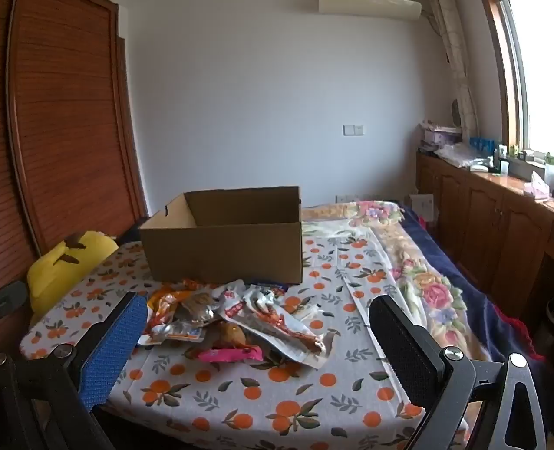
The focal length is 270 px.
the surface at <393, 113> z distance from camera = 198 cm
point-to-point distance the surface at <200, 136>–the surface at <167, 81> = 61 cm
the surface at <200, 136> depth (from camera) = 215 cm
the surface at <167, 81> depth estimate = 196 cm
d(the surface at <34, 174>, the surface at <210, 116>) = 165 cm
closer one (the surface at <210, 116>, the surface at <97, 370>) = the surface at <97, 370>
